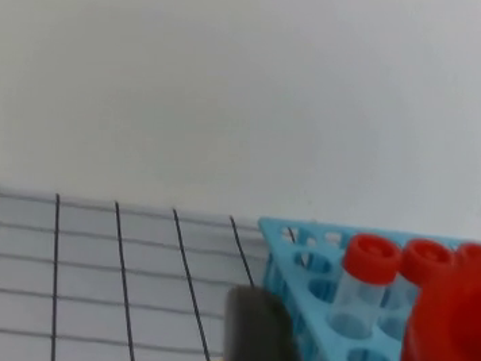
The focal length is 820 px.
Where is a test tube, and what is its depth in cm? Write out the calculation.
Pixel: (370, 264)
Edges: (344, 334), (381, 236)
Apparent size = √((381 - 344)² + (334 - 236)²) = 105 px
True size ≈ 6.4 cm
Distance = focal length × true size / apparent size = 820 × 6.4 / 105 = 50.0 cm
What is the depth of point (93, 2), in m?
0.625
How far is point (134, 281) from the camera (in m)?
0.611
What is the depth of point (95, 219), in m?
0.689
